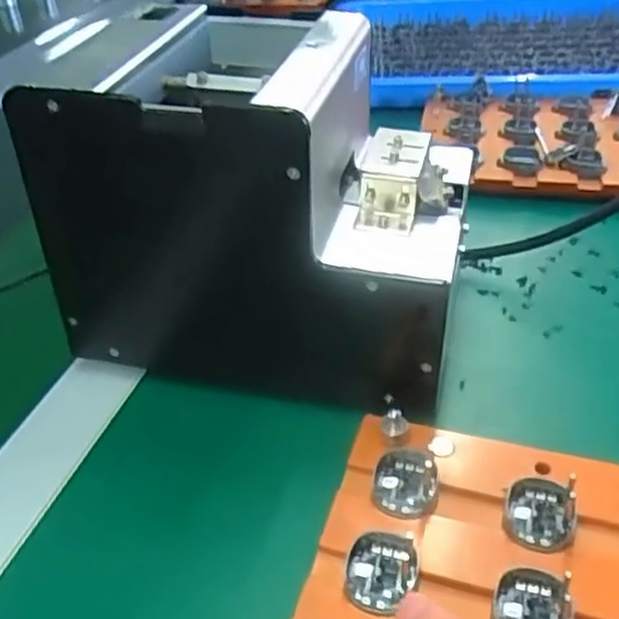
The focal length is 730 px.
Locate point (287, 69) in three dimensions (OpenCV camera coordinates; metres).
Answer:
(-0.009, -0.104, 0.314)

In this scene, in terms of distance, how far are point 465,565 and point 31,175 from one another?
0.747 ft

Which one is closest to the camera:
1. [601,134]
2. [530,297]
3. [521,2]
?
[530,297]

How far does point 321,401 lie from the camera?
0.340m

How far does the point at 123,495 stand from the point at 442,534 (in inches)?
6.07

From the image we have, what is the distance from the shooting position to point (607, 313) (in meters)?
0.395

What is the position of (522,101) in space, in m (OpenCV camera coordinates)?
(0.170, -0.166, 0.584)

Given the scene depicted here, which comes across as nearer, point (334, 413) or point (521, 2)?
point (334, 413)

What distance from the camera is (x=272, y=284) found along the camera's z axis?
0.309 metres

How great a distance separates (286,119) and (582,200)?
0.287 m

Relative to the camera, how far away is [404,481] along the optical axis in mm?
288

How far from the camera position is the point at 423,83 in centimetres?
59.4

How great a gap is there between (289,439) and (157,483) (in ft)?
0.217

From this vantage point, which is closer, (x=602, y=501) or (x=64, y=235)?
(x=602, y=501)

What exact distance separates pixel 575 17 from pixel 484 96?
239 mm

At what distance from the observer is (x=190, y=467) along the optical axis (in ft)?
1.141

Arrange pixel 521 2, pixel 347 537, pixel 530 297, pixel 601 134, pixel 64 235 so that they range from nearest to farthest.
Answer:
1. pixel 347 537
2. pixel 64 235
3. pixel 530 297
4. pixel 601 134
5. pixel 521 2

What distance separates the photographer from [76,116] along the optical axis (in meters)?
0.279

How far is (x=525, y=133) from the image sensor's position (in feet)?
1.751

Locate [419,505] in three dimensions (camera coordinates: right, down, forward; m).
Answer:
(0.041, 0.074, 0.278)

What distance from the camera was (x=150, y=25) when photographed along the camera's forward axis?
34.8 cm

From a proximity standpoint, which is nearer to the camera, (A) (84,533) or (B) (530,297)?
(A) (84,533)

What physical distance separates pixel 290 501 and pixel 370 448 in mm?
62
